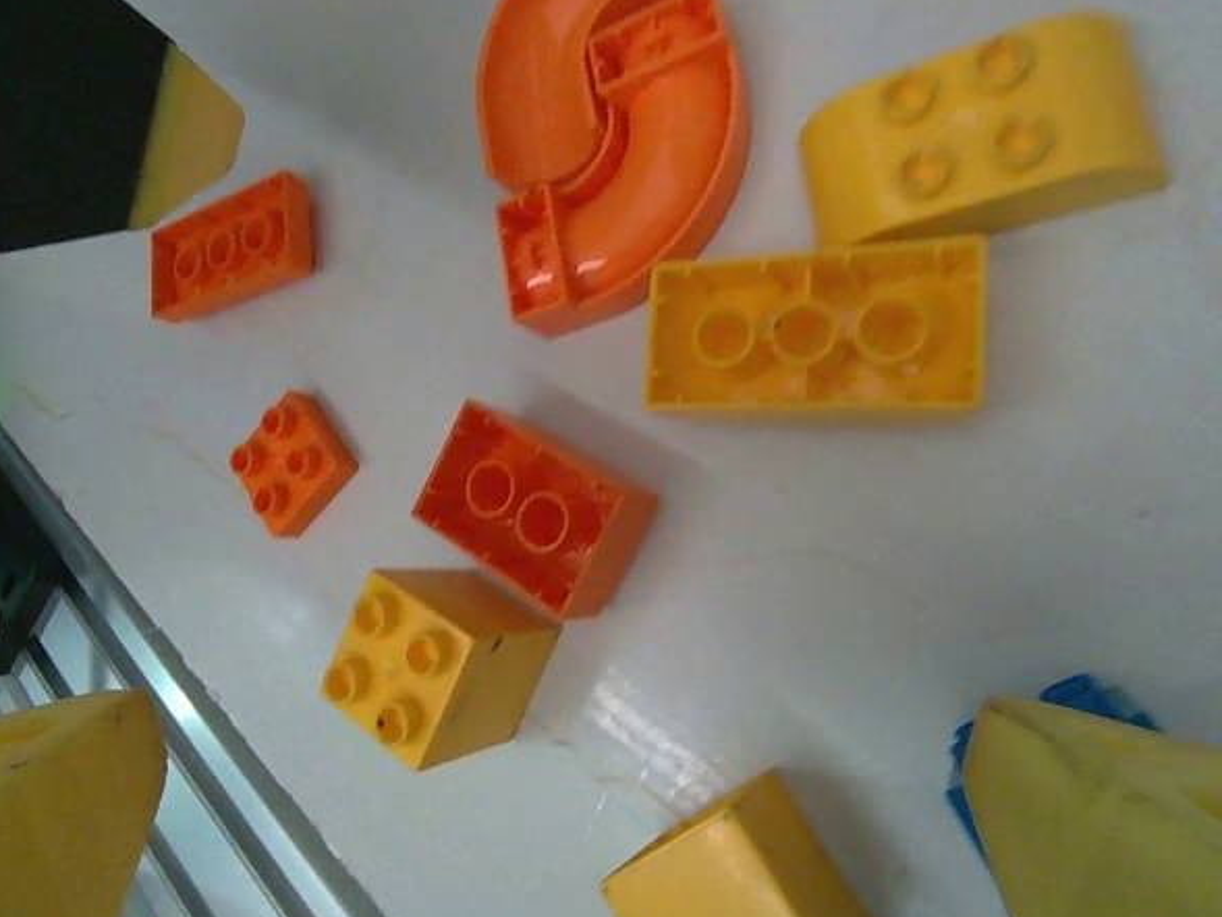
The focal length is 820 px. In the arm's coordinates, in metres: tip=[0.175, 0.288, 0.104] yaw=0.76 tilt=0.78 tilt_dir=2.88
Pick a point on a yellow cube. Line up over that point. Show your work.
Yellow cube: pixel (436, 671)
Spot straight below the gripper: (762, 668)
Offset right in the image ≈ -0.056 m
Offset up in the image ≈ 0.001 m
Image right, in the arm's axes = (cos(yaw), sin(yaw)) = (cos(0.76), sin(0.76)) = (0.725, 0.689)
Image up, in the arm's axes = (-sin(yaw), cos(yaw)) = (-0.689, 0.725)
Move = offset right × image right + offset up × image up = -0.056 × (0.725, 0.689) + 0.001 × (-0.689, 0.725) = (-0.041, -0.038) m
Goal = tip + move = (0.175, 0.288) + (-0.041, -0.038) = (0.134, 0.250) m
Distance to move = √((-0.041)² + (-0.038)²) = 0.056 m
Lined up before moving (within 0.02 m)? 0.056 ≥ 0.02, so no
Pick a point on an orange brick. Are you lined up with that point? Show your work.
Orange brick: pixel (293, 463)
Spot straight below the gripper: (762, 668)
Offset right in the image ≈ -0.130 m
Offset up in the image ≈ 0.052 m
Image right, in the arm's axes = (cos(yaw), sin(yaw)) = (cos(0.76), sin(0.76)) = (0.725, 0.689)
Image up, in the arm's axes = (-sin(yaw), cos(yaw)) = (-0.689, 0.725)
Move = offset right × image right + offset up × image up = -0.130 × (0.725, 0.689) + 0.052 × (-0.689, 0.725) = (-0.130, -0.052) m
Goal = tip + move = (0.175, 0.288) + (-0.130, -0.052) = (0.045, 0.236) m
Distance to move = √((-0.130)² + (-0.052)²) = 0.140 m
Lined up (within 0.02 m)? 0.140 ≥ 0.02, so no
